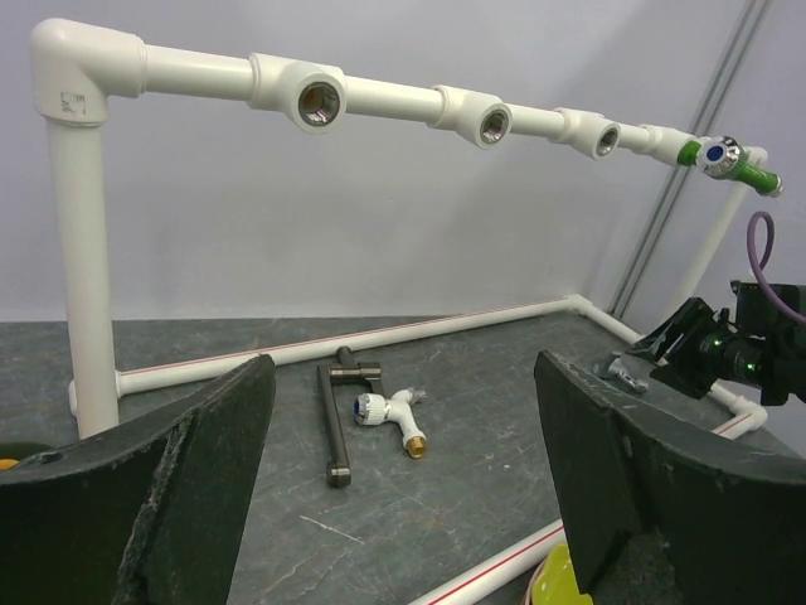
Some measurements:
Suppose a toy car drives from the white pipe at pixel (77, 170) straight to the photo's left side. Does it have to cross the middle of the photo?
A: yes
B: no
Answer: B: no
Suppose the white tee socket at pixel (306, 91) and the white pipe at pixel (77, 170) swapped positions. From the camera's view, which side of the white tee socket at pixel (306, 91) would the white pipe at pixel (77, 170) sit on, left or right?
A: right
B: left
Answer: A: right
